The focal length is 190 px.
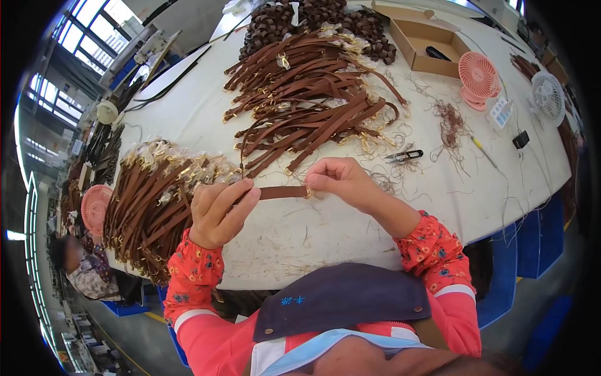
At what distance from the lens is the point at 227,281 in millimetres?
434

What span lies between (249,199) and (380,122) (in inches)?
15.61

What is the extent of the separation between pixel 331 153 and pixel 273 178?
15.7 cm

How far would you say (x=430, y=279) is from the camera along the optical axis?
0.24 metres

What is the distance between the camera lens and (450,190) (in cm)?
35.1

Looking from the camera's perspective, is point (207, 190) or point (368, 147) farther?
point (368, 147)

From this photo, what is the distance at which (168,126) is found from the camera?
67.2 centimetres

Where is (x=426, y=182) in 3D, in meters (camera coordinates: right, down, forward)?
(0.308, -0.019, 0.377)

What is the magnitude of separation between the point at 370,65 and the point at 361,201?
451mm

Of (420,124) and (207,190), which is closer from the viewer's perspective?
(207,190)

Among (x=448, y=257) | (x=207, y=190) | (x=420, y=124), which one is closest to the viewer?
(x=207, y=190)

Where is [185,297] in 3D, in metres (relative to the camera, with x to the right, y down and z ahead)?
(-0.199, 0.192, 0.262)

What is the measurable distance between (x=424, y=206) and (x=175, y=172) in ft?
2.01

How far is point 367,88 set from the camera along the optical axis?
1.503 ft

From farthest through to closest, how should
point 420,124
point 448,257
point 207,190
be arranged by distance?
point 420,124 > point 448,257 > point 207,190

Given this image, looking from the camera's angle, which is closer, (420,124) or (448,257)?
(448,257)

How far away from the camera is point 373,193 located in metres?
0.27

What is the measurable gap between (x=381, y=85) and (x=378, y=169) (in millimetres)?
263

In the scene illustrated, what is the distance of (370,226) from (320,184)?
7.11 inches

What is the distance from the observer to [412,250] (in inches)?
10.72

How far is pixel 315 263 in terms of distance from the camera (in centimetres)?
40.2

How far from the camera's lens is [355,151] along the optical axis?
17.57 inches

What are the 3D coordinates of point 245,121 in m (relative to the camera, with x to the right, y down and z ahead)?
(-0.160, -0.217, 0.562)
